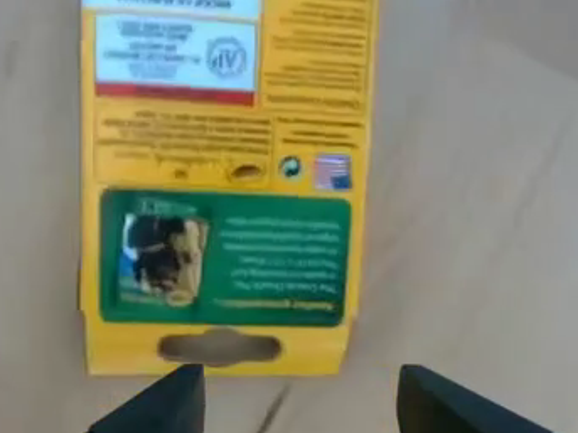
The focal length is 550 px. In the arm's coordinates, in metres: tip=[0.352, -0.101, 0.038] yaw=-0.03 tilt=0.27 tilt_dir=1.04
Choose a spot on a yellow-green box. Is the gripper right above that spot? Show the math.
Yellow-green box: pixel (221, 172)
Going straight down, the gripper lands at: (272, 356)
Gap right in the image ≈ -0.013 m
Gap up in the image ≈ 0.046 m
Image right, in the arm's axes = (cos(yaw), sin(yaw)) = (cos(-0.03), sin(-0.03)) = (1.000, -0.030)
Image up, in the arm's axes = (-sin(yaw), cos(yaw)) = (0.030, 1.000)
Move = gap right * image right + gap up * image up = -0.013 * (1.000, -0.030) + 0.046 * (0.030, 1.000) = (-0.012, 0.046) m
Target = tip + move = (0.352, -0.101) + (-0.012, 0.046) = (0.340, -0.055) m
Length of the move = sqrt((-0.012)^2 + 0.046^2) = 0.048 m
Lined up (within 0.02 m)? 0.048 >= 0.02, so no
